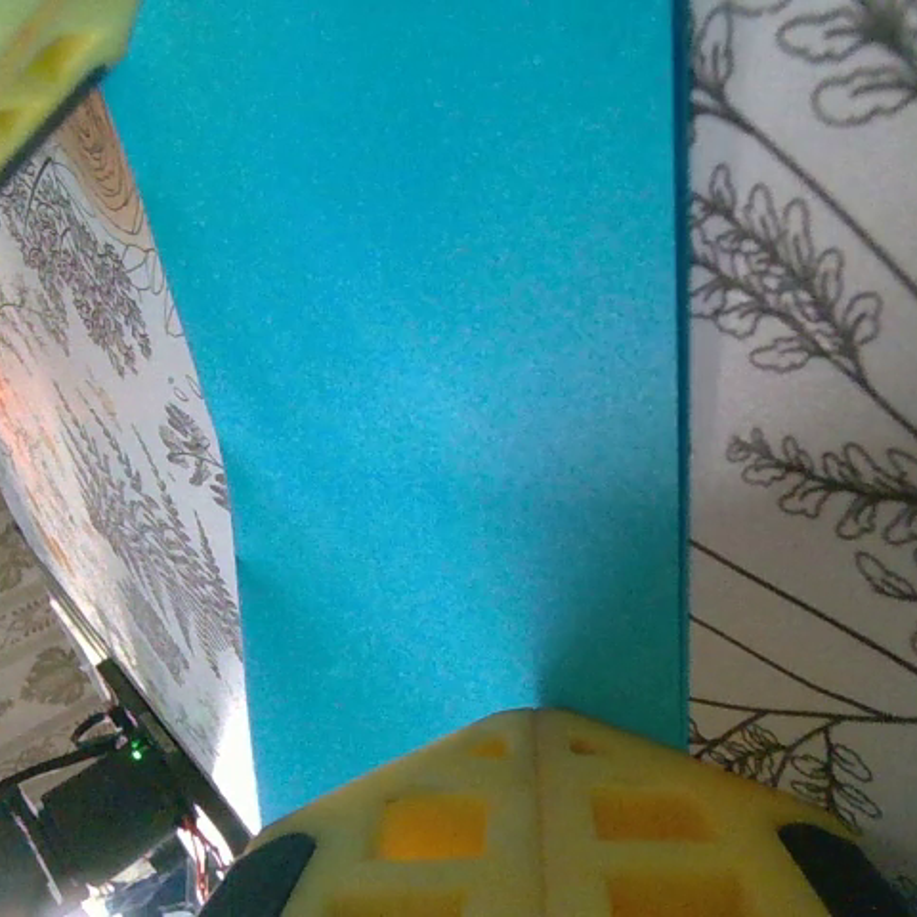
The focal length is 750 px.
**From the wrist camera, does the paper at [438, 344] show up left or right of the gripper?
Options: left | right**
left

